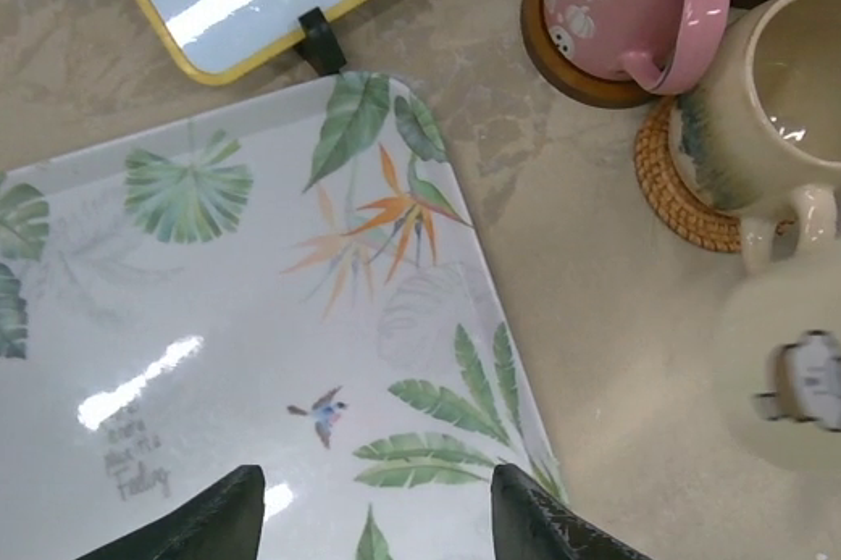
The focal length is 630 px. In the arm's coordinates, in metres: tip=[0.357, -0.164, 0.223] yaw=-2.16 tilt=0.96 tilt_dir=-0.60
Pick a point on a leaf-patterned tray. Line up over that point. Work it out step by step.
Leaf-patterned tray: pixel (133, 318)
Going straight down, the gripper lands at: (388, 464)
Gap right in the picture ≈ -0.140 m
Gap up in the picture ≈ 0.078 m
Picture right, in the arm's axes = (cos(yaw), sin(yaw)) = (cos(-2.16), sin(-2.16)) = (-0.556, -0.831)
Picture up, in the arm's axes = (-sin(yaw), cos(yaw)) = (0.831, -0.556)
Move = gap right · picture right + gap up · picture up = -0.140 · (-0.556, -0.831) + 0.078 · (0.831, -0.556) = (0.143, 0.073) m
New position = tip + move = (0.357, -0.164) + (0.143, 0.073) = (0.500, -0.091) m
Distance to move = √(0.143² + 0.073²) = 0.161 m
Already lined up (within 0.02 m)? 0.161 ≥ 0.02, so no
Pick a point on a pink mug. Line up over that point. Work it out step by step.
Pink mug: pixel (617, 29)
Going straight down, the gripper lands at: (388, 464)
Gap right in the picture ≈ 0.115 m
Gap up in the picture ≈ 0.217 m
Picture right, in the arm's axes = (cos(yaw), sin(yaw)) = (cos(-2.16), sin(-2.16)) = (-0.556, -0.831)
Picture up, in the arm's axes = (-sin(yaw), cos(yaw)) = (0.831, -0.556)
Move = gap right · picture right + gap up · picture up = 0.115 · (-0.556, -0.831) + 0.217 · (0.831, -0.556) = (0.116, -0.216) m
New position = tip + move = (0.357, -0.164) + (0.116, -0.216) = (0.473, -0.380) m
Distance to move = √(0.116² + (-0.216)²) = 0.245 m
Already lined up (within 0.02 m)? 0.245 ≥ 0.02, so no
